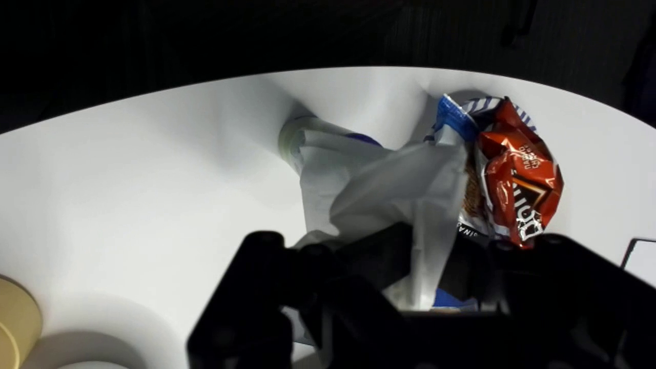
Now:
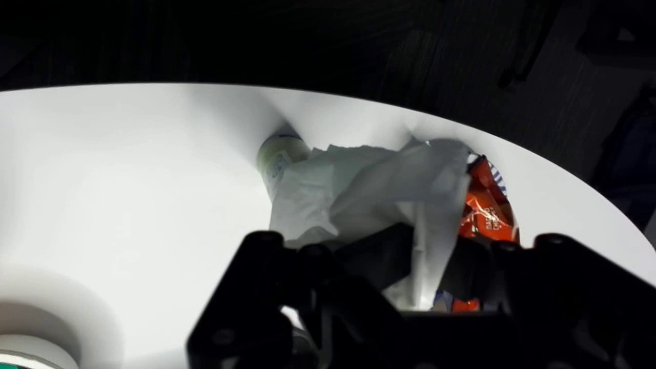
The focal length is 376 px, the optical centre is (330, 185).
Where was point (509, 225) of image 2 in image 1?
[549, 161]
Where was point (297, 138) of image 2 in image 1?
[313, 117]
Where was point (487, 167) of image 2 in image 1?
[512, 109]
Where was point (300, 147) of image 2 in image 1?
[317, 125]
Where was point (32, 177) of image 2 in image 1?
[68, 204]
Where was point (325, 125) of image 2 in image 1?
[338, 99]
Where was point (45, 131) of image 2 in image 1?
[71, 156]
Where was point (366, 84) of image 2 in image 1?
hidden
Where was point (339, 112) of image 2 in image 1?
[349, 84]
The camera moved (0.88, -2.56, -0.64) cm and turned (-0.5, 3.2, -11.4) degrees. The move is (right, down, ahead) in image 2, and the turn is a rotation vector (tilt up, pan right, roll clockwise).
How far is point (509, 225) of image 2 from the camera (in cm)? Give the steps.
In image 1: (549, 161)
Lens distortion: small
Corrected for the turn = (549, 161) rotated by (0.5, -3.2, 11.4) degrees = (523, 199)
Parallax in y = 199 - 225 = -26 px
Pixels from centre = 199 - 185 = 14 px
Depth = (focal length × move down - pixels from centre × move ahead) / parallax = (376 × (-2.56) - 14 × (-0.64)) / (-26) = (-962.56 - (-8.96)) / (-26) = -953.6 / (-26) = 36.7 cm
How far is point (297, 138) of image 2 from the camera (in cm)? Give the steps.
In image 1: (313, 117)
Lens distortion: small
Corrected for the turn = (313, 117) rotated by (0.5, -3.2, 11.4) degrees = (306, 109)
Parallax in y = 109 - 138 = -29 px
Pixels from centre = 109 - 185 = -76 px
Depth = (focal length × move down - pixels from centre × move ahead) / parallax = (376 × (-2.56) - (-76) × (-0.64)) / (-29) = (-962.56 - 48.64) / (-29) = -1011.2 / (-29) = 34.9 cm
